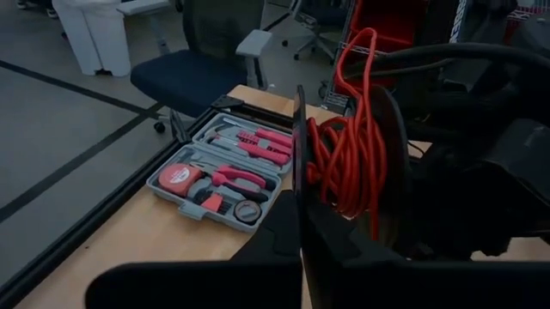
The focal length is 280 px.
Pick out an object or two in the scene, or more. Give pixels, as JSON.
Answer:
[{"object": "thin red cord", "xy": [352, 163]}]

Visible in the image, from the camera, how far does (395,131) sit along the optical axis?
0.372 feet

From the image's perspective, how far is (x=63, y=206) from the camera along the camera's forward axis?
1284 millimetres

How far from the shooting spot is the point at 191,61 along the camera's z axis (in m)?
1.428

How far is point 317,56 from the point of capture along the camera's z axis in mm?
3041

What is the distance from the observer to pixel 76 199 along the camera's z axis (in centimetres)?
132.0

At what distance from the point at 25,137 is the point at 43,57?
1111 mm

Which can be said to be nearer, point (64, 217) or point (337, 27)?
point (64, 217)

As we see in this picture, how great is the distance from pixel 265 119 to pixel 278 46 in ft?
8.908

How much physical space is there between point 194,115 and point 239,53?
324mm

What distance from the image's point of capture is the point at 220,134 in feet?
1.907

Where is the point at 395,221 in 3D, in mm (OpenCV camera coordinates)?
(47, 25, 109)

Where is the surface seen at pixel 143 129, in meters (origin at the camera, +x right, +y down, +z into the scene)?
(-0.852, -0.177, 1.775)

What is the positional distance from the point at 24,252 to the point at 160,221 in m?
1.107

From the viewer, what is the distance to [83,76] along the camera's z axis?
215.8 centimetres

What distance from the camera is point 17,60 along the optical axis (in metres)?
2.207

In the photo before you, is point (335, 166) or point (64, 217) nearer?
point (335, 166)

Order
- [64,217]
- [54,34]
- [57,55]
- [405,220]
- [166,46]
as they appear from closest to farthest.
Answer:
[405,220]
[64,217]
[166,46]
[57,55]
[54,34]
